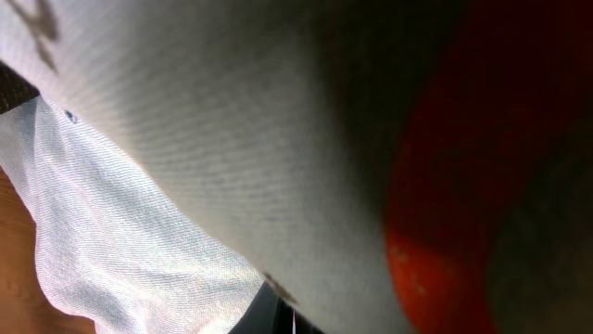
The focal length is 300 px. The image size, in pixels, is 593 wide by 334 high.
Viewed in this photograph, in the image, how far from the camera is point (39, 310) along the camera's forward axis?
313 mm

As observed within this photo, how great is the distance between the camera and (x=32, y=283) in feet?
0.939

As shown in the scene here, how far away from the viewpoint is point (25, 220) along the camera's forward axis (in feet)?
0.753

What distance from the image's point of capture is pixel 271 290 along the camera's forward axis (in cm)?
6.9

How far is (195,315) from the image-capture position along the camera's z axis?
0.432ft
